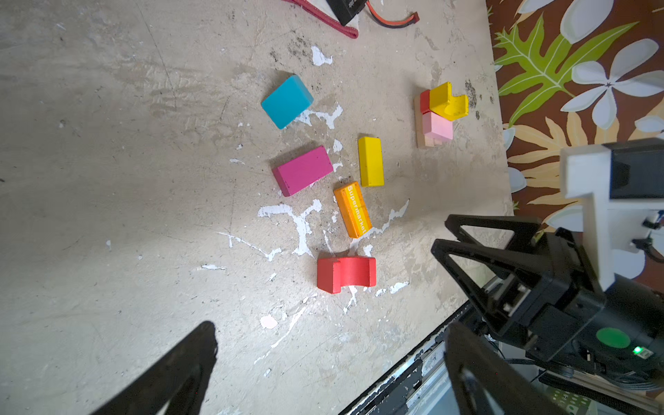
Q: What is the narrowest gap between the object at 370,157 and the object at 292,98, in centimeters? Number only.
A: 8
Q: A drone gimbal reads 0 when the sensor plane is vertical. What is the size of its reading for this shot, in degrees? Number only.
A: 55
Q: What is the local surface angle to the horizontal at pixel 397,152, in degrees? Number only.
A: 0
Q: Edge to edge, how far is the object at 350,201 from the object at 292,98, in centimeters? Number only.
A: 8
